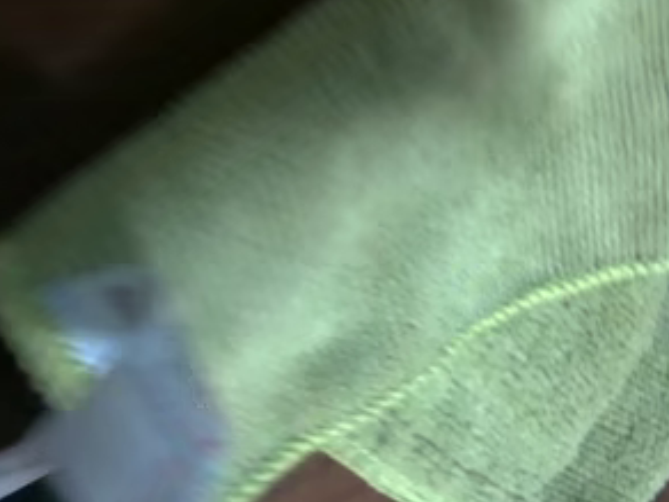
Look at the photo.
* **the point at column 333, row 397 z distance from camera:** 128 mm
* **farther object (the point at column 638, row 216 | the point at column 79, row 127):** the point at column 638, row 216
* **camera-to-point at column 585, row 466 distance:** 192 mm
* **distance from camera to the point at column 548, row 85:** 126 mm
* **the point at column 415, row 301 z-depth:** 129 mm
